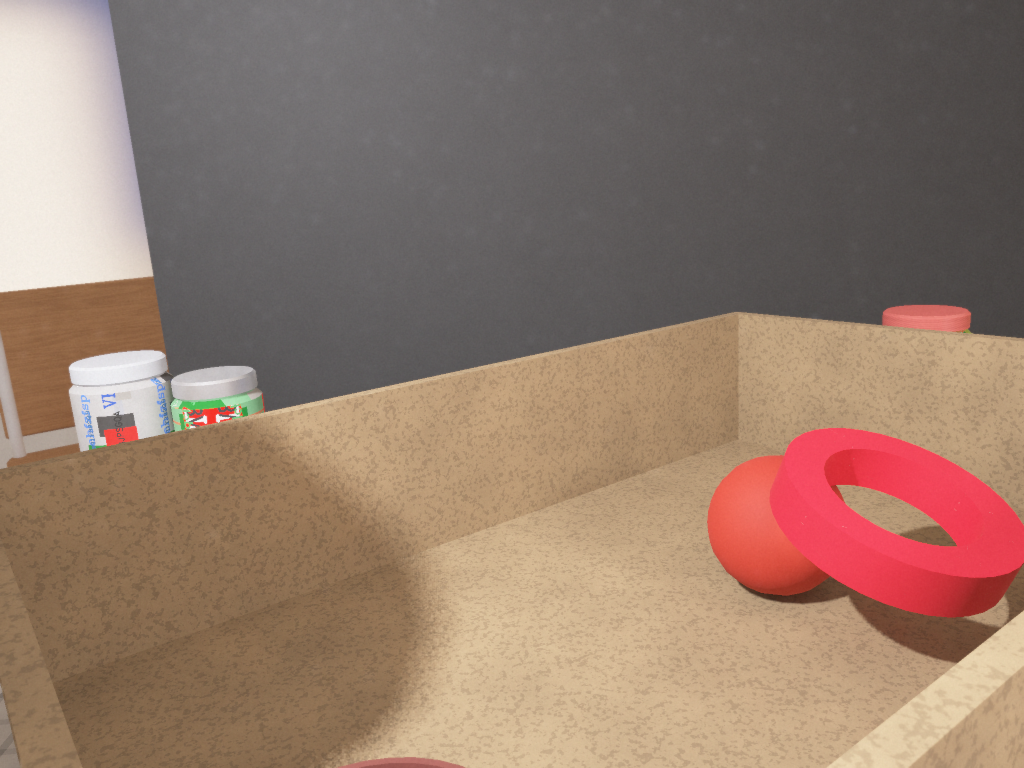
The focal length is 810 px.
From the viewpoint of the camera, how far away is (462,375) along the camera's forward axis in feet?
1.828

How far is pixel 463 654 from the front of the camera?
43.0cm

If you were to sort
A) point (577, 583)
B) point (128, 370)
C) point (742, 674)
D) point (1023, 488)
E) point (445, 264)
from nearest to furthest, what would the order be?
1. point (742, 674)
2. point (577, 583)
3. point (1023, 488)
4. point (128, 370)
5. point (445, 264)

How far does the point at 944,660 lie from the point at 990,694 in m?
0.243

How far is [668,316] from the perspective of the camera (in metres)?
0.940

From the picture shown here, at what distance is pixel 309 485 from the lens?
1.642ft

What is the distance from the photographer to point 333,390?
93.5cm

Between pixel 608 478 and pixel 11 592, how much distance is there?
1.504 ft

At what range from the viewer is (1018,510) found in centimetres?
56.1

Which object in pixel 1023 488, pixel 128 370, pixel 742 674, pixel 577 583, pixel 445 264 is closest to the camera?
pixel 742 674

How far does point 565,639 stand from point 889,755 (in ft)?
0.918

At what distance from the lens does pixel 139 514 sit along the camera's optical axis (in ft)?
1.452

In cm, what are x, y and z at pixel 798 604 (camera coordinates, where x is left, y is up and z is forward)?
(-16.1, -12.4, 45.8)

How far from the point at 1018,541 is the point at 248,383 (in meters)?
0.520

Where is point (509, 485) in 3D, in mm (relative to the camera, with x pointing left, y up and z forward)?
(2, -75, 597)

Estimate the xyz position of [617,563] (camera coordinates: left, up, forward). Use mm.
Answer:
(-68, -115, 522)

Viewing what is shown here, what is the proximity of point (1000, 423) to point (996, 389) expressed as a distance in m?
0.024

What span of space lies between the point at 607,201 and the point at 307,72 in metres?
0.349

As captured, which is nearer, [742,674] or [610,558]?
[742,674]

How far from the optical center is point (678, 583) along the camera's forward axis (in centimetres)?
49.0

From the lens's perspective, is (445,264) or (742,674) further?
(445,264)

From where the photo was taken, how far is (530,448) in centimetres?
60.4

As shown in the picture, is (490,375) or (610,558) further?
(490,375)
